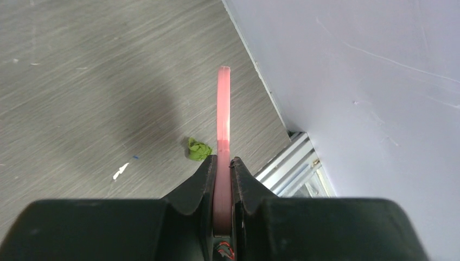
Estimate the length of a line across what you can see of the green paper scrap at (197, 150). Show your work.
Actual size ~ 2.9 cm
Edge pixels: (193, 159), (201, 142)
Size in the image = sqrt((201 - 193)**2 + (159 - 142)**2) = 19 px
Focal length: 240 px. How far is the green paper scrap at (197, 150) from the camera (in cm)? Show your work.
Distance from the camera = focal length * actual size / size in the image = 240 * 2.9 / 19 = 36.6 cm
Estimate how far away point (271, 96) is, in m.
0.45
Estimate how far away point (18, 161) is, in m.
0.28
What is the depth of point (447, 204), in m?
0.33
